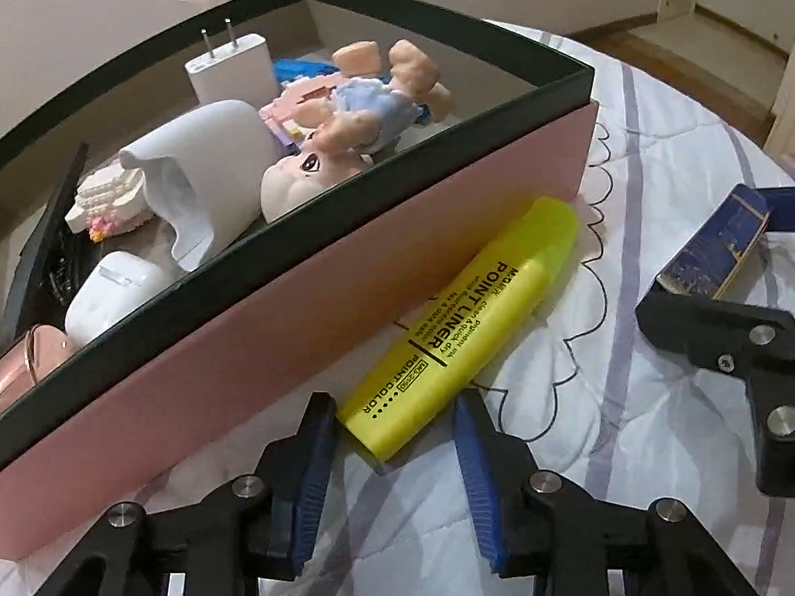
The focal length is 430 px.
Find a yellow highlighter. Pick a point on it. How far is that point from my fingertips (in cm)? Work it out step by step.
Where the fingertips would meet: pixel (390, 406), depth ≈ 13.1 cm
Yellow highlighter: pixel (468, 321), depth ≈ 12.0 cm
Ahead = object depth − fingertip depth = 12.0 − 13.1 = -1.1 cm
Right of the fingertips ≈ 2.2 cm
Down from the fingertips ≈ -2.7 cm
Distance = √(ahead² + right² + down²) = √((-1.1)² + 2.2² + (-2.7)²) = 3.7 cm
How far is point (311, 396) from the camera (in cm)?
11.5
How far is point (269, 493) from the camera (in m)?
0.074
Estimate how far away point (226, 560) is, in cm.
5.6
